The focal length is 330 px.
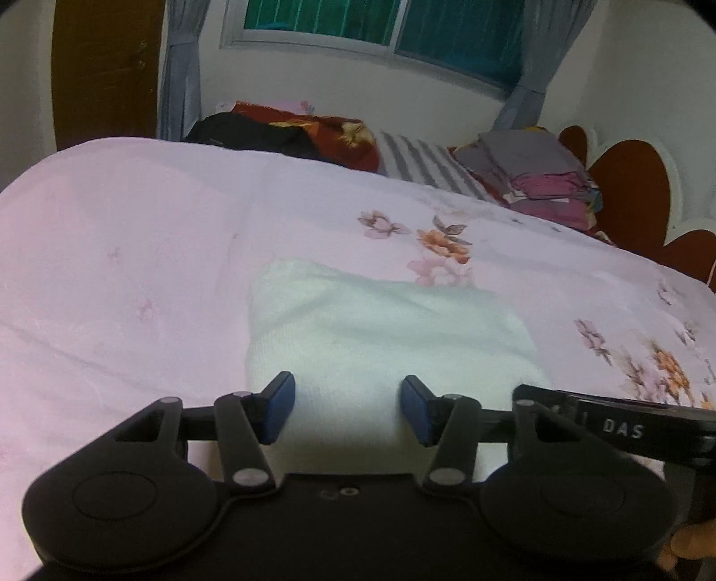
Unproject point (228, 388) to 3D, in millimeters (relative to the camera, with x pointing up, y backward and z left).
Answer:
(-48, -172, 67)

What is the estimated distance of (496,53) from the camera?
1350mm

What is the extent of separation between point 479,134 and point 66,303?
183.8cm

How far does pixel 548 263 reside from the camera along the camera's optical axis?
37.2 cm

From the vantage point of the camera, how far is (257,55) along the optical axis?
131.2 centimetres

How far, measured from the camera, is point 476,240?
1.165 feet

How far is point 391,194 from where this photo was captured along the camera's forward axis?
384mm

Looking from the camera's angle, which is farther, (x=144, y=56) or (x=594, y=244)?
(x=144, y=56)

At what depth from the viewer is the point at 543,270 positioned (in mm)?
354

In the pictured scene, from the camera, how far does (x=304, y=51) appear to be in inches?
52.52

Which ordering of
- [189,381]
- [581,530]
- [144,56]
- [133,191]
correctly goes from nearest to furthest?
[581,530], [189,381], [133,191], [144,56]

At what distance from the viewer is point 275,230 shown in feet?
0.928

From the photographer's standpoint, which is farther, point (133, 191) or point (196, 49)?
point (196, 49)

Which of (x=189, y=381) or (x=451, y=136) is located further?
(x=451, y=136)

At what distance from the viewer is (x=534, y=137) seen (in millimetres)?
1362

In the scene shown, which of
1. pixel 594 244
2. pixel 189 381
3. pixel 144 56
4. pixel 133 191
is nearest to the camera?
pixel 189 381

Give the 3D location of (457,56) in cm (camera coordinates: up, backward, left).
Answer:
(134.6, -138.8, -59.0)

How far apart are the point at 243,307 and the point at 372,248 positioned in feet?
0.427

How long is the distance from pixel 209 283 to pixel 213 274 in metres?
0.010

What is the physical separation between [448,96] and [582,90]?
0.941m

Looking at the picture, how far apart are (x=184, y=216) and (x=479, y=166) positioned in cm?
150.4

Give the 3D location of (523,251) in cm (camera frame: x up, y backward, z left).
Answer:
(6.2, -37.3, -21.7)

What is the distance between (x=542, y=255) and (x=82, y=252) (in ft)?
1.656
